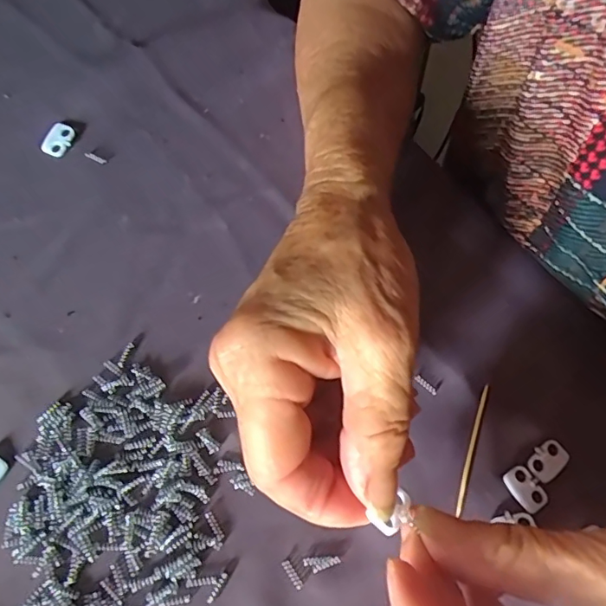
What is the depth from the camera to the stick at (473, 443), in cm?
22.6
